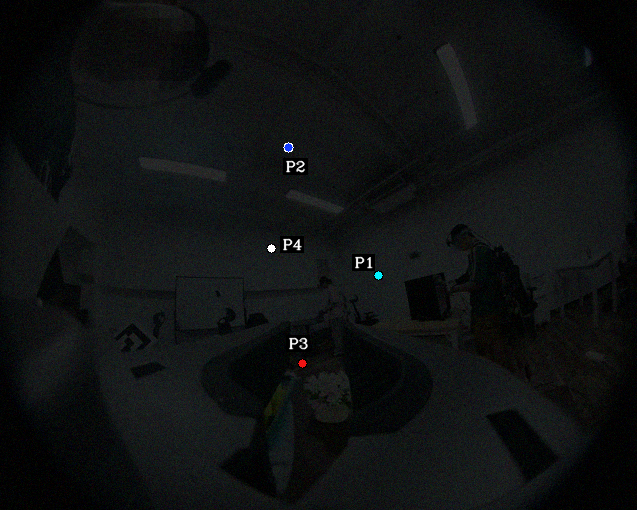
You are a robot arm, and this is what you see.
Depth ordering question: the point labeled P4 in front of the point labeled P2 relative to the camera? No.
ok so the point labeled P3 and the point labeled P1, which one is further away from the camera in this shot The point labeled P1.
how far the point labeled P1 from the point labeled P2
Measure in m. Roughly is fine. 3.4m.
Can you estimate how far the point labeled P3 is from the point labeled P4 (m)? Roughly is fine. 2.6m.
